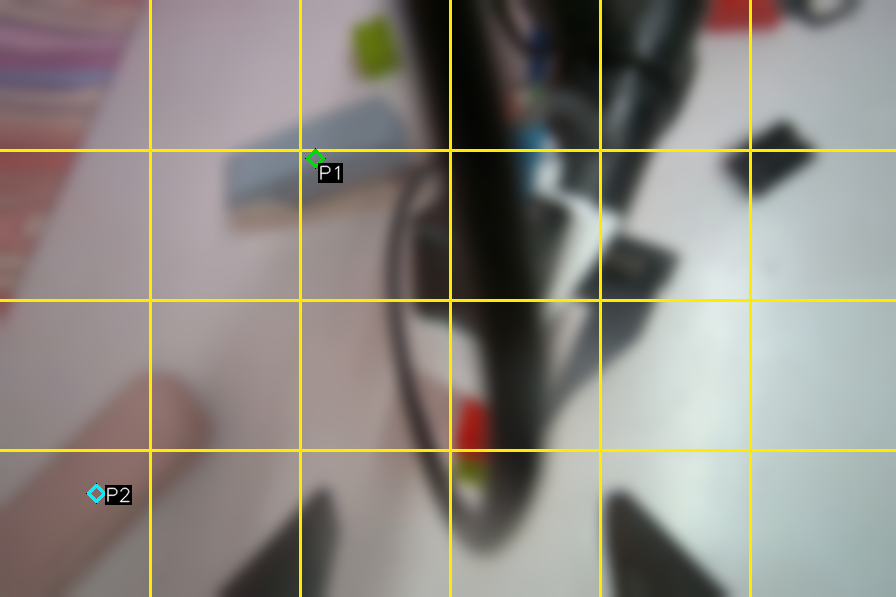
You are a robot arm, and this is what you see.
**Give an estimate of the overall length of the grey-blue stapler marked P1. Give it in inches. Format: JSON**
{"estimate_in": 5.4}

